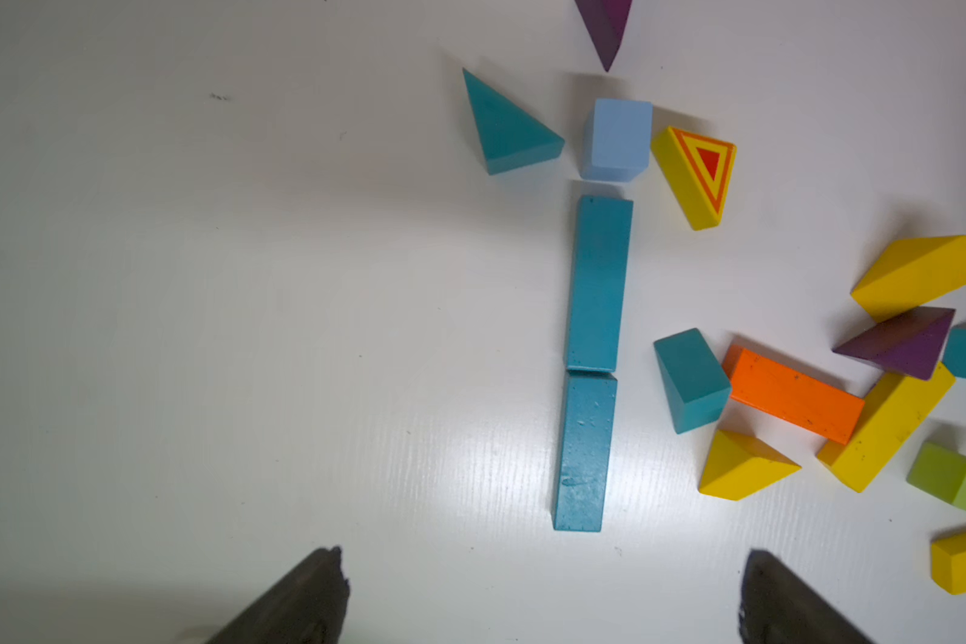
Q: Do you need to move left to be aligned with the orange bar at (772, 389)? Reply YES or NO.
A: NO.
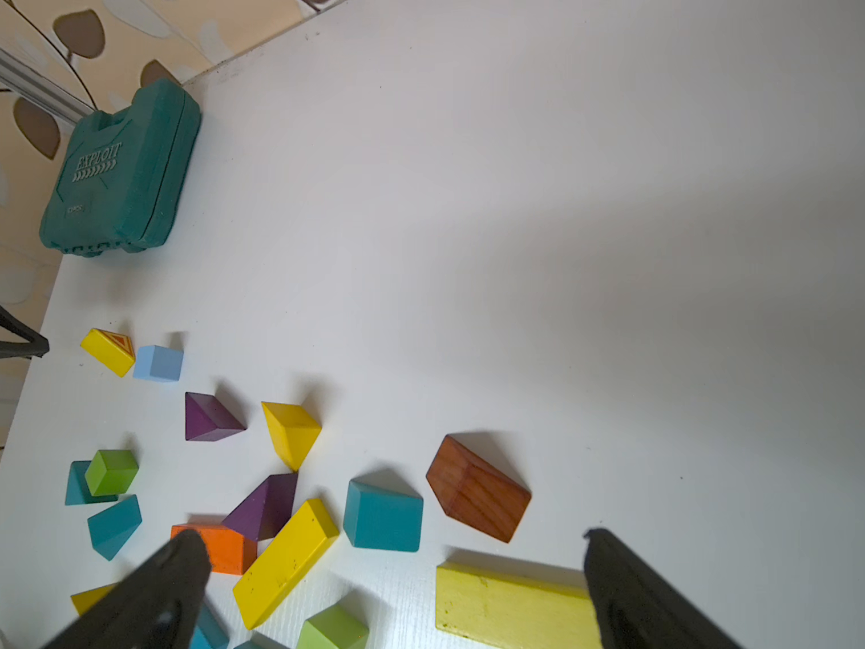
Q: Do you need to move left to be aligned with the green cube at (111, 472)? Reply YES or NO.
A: YES.
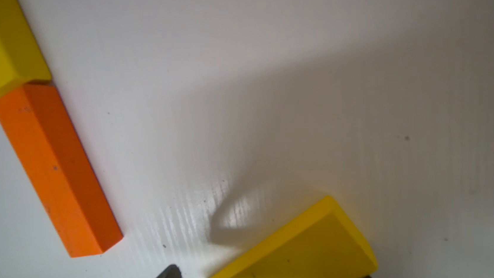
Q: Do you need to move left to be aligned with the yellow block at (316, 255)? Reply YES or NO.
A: NO.
